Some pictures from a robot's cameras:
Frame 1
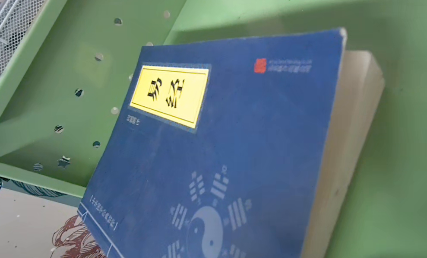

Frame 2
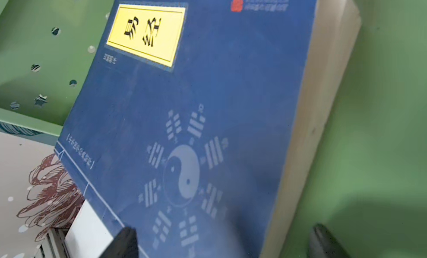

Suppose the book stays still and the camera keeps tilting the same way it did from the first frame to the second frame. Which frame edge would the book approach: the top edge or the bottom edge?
the top edge

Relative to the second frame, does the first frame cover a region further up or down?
up

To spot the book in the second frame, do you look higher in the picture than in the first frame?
yes

